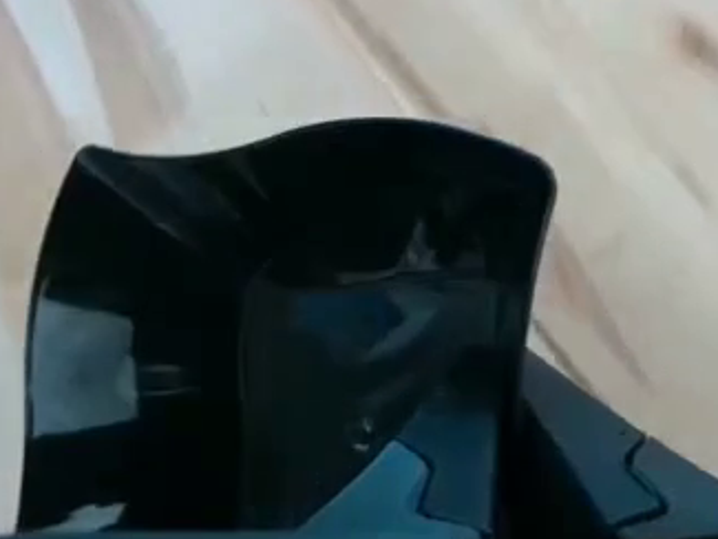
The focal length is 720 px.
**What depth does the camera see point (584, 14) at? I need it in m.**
0.204 metres.

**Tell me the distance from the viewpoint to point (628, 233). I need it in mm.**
181 millimetres.

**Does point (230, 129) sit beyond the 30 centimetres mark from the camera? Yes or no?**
No.

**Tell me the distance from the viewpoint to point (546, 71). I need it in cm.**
20.3 centimetres.

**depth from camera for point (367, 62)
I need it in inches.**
8.8 inches.

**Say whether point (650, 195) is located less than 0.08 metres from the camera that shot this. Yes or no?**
No.

